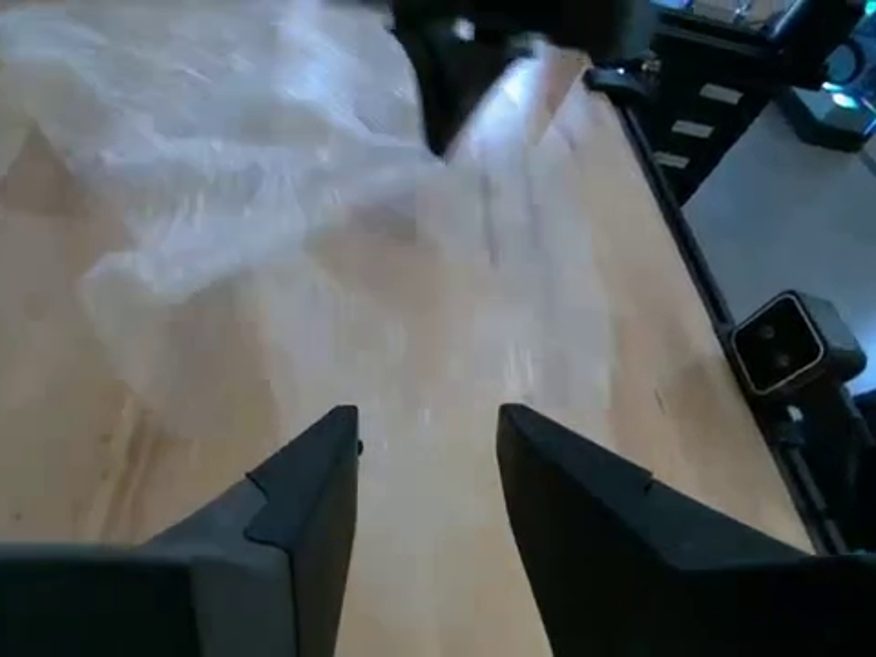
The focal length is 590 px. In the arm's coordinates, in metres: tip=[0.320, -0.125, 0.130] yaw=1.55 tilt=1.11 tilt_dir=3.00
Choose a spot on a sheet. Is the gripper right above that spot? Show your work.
Sheet: at (139, 274)
Where the gripper would land: (310, 640)
Gap right in the image ≈ -0.094 m
Gap up in the image ≈ 0.155 m
Image right, in the arm's axes = (cos(yaw), sin(yaw)) = (cos(1.55), sin(1.55)) = (0.021, 1.000)
Image up, in the arm's axes = (-sin(yaw), cos(yaw)) = (-1.000, 0.021)
Move = gap right × image right + gap up × image up = -0.094 × (0.021, 1.000) + 0.155 × (-1.000, 0.021) = (-0.157, -0.091) m
Target = tip + move = (0.320, -0.125) + (-0.157, -0.091) = (0.163, -0.216) m
Length of the move = √((-0.157)² + (-0.091)²) = 0.181 m
Lined up (within 0.02 m)? 0.181 ≥ 0.02, so no
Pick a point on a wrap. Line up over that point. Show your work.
Wrap: at (194, 148)
Where the gripper would land: (310, 640)
Gap right in the image ≈ -0.088 m
Gap up in the image ≈ 0.261 m
Image right, in the arm's axes = (cos(yaw), sin(yaw)) = (cos(1.55), sin(1.55)) = (0.021, 1.000)
Image up, in the arm's axes = (-sin(yaw), cos(yaw)) = (-1.000, 0.021)
Move = gap right × image right + gap up × image up = -0.088 × (0.021, 1.000) + 0.261 × (-1.000, 0.021) = (-0.263, -0.083) m
Target = tip + move = (0.320, -0.125) + (-0.263, -0.083) = (0.057, -0.208) m
Length of the move = √((-0.263)² + (-0.083)²) = 0.276 m
Lined up before the move (within 0.02 m)? 0.276 ≥ 0.02, so no
